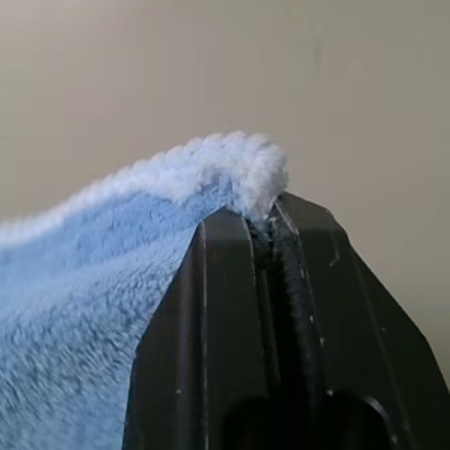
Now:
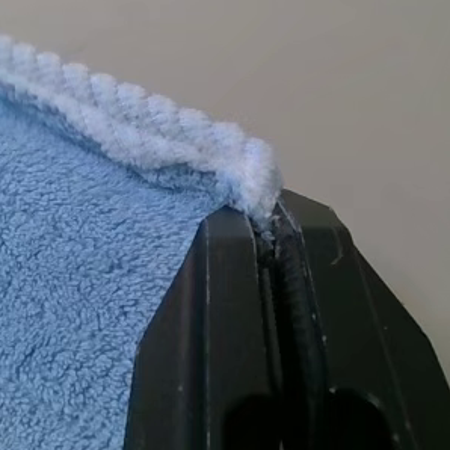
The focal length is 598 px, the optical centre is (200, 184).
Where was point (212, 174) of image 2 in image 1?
moved
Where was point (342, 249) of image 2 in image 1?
on the gripper
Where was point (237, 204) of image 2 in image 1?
moved
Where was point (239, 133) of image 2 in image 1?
moved
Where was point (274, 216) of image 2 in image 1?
on the gripper
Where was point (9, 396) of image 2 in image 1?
moved
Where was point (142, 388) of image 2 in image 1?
on the gripper
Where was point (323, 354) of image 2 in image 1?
on the gripper
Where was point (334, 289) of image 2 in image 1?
on the gripper
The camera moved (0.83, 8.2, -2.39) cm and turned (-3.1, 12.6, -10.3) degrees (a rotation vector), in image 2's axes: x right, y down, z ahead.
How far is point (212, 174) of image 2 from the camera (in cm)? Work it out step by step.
Same point in image 1: it moved, so can't triangulate
Estimated depth ≈ 10.5 cm
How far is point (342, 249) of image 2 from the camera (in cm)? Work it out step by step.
Same point in image 1: it moves with the camera, so can't triangulate
Estimated depth ≈ 7.3 cm
